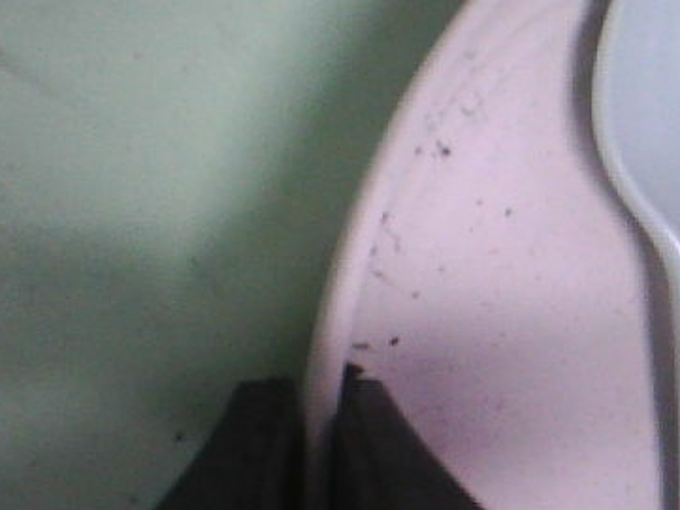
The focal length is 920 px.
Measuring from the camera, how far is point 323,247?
0.138 m

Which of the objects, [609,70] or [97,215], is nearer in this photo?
[97,215]

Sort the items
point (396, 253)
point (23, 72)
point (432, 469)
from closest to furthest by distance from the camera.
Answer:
1. point (432, 469)
2. point (23, 72)
3. point (396, 253)

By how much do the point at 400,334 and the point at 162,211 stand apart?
0.040 meters

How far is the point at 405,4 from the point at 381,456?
0.079 meters

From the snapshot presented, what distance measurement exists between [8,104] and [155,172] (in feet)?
0.068

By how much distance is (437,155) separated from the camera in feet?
0.464

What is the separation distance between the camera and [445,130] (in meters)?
0.142

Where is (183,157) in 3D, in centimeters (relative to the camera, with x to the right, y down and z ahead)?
(-2.2, -1.4, 12.7)

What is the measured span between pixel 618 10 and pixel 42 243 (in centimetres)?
10.1

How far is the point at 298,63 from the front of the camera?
0.137 meters

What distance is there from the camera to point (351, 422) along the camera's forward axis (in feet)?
0.353

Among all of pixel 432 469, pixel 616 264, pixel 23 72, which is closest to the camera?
pixel 432 469

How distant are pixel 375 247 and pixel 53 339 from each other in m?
0.047

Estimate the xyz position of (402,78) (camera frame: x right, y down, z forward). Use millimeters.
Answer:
(10, -28, 147)

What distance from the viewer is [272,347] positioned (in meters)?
0.133

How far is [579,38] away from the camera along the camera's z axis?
157mm

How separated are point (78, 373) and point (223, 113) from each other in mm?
41

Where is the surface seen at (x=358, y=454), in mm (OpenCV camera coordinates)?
(2, 21, 99)

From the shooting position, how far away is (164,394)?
12.4cm

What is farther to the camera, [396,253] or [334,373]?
[396,253]

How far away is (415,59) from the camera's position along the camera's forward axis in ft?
0.487

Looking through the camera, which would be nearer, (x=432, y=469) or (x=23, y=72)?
(x=432, y=469)
